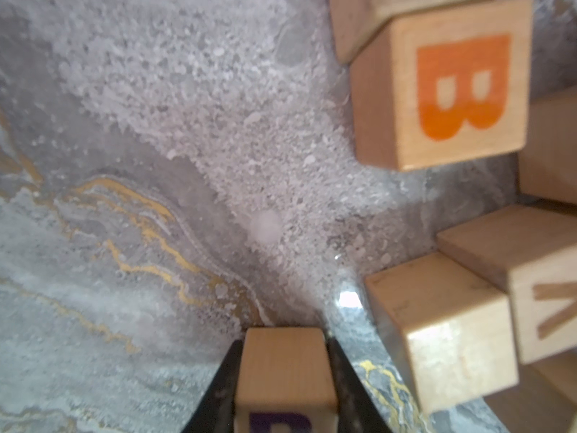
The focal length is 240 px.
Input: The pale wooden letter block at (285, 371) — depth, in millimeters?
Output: 75 millimeters.
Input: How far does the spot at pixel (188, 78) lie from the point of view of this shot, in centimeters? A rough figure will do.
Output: 7 centimeters.
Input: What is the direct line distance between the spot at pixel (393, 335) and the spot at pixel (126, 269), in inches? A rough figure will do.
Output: 4 inches.
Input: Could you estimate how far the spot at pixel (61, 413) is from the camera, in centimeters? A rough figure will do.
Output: 10 centimeters.
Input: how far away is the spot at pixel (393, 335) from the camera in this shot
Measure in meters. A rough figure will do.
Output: 0.08 meters.
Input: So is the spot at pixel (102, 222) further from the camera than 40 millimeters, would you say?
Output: Yes.
